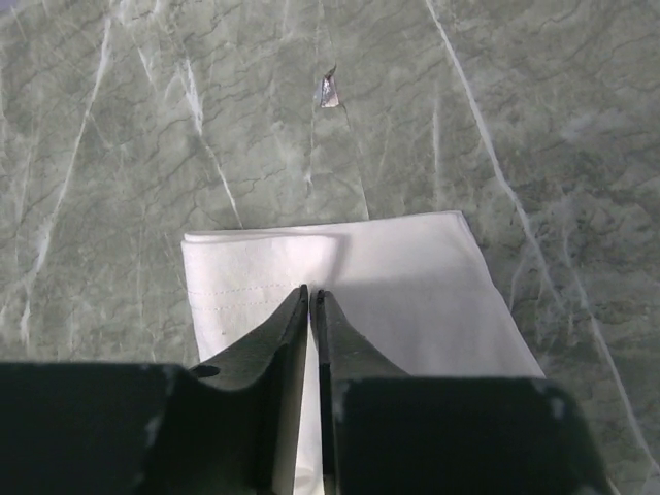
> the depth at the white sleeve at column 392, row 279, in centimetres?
approx. 14.6 centimetres
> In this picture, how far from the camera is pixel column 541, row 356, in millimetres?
approx. 138 millimetres
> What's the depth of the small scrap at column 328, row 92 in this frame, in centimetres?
approx. 15.4 centimetres
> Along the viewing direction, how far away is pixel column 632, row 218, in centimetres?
approx. 12.9 centimetres
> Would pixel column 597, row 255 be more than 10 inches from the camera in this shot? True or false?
false
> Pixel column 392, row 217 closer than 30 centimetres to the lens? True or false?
true
